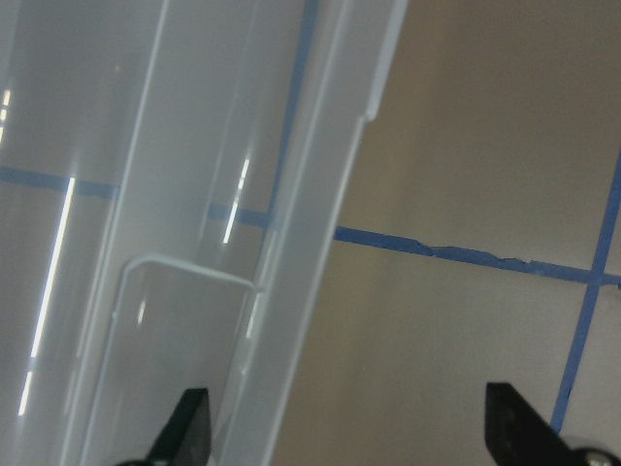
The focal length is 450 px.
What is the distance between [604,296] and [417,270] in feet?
0.461

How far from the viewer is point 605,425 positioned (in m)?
0.343

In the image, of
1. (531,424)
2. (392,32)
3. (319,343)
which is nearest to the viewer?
(531,424)

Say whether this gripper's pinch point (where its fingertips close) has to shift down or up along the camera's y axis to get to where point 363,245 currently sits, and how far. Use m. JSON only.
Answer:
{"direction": "up", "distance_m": 0.050}

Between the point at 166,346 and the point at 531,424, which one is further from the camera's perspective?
the point at 166,346

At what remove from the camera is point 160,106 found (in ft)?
0.970

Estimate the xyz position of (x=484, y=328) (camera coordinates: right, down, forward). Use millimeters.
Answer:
(126, 69, 328)

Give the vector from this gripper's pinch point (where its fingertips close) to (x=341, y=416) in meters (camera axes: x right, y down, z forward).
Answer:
(0.009, 0.076, 0.172)

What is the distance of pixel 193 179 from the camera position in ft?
0.997

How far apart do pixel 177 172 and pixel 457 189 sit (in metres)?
0.192

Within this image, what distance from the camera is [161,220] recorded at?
0.307 m

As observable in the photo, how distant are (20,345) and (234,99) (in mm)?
227

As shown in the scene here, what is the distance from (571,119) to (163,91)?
0.277 meters

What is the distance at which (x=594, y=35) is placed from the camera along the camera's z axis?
0.302 meters

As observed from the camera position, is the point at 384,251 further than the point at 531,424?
Yes

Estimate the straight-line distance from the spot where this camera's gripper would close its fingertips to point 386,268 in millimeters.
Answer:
166

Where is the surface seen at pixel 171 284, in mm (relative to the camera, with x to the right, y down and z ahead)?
(-97, 35, 312)

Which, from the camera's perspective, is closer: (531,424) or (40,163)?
(531,424)

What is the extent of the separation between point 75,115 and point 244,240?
137 mm

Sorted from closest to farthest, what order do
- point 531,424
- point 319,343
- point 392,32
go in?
point 531,424
point 392,32
point 319,343

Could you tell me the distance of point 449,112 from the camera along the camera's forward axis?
0.305 metres

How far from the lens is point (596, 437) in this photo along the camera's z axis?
34.4cm

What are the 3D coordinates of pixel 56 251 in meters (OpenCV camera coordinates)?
(-0.174, 0.012, 0.306)

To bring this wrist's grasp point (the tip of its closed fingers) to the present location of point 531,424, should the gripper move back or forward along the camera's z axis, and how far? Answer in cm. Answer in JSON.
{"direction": "back", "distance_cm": 4.3}

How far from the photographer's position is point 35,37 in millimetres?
285

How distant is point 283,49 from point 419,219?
0.147m

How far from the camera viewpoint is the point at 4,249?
304 mm
